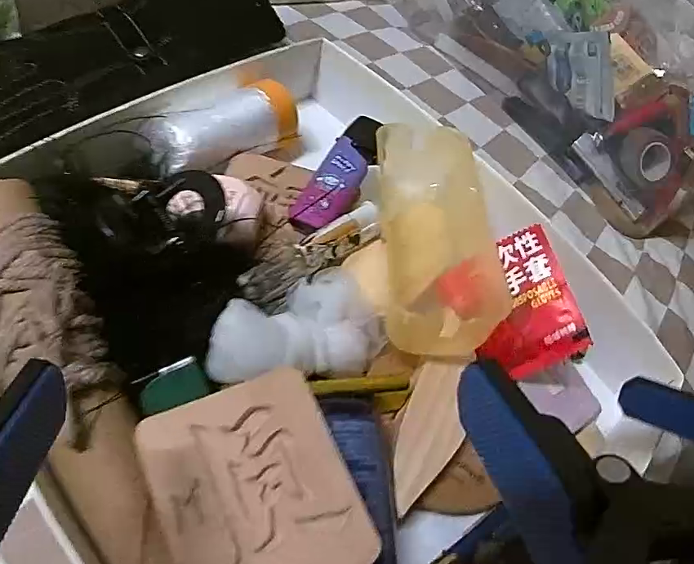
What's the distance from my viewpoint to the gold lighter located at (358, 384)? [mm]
203 millimeters.
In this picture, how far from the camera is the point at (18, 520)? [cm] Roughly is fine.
16 centimeters.
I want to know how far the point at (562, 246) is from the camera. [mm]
266 millimeters.
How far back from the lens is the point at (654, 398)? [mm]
178 millimeters.
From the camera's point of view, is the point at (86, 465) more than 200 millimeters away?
No.
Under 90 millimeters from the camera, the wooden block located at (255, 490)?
No.
